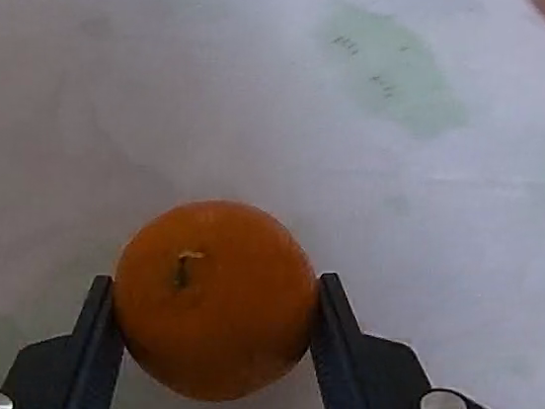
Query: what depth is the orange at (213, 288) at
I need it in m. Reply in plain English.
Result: In this image, the depth of the orange at (213, 288) is roughly 0.10 m.
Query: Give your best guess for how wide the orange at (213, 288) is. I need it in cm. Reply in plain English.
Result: A gripper closing on the orange at (213, 288) needs an opening of about 4 cm.
